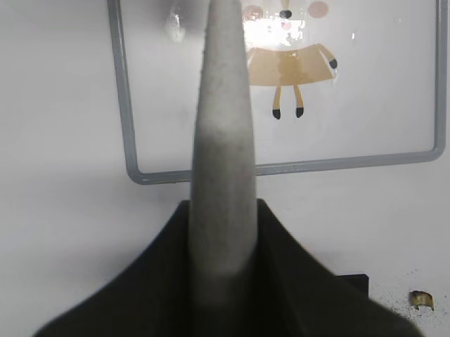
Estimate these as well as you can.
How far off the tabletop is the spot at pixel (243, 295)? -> About 163 mm
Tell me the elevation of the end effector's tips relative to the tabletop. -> About 125 mm
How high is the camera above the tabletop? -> About 240 mm
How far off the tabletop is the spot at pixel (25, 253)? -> About 0 mm
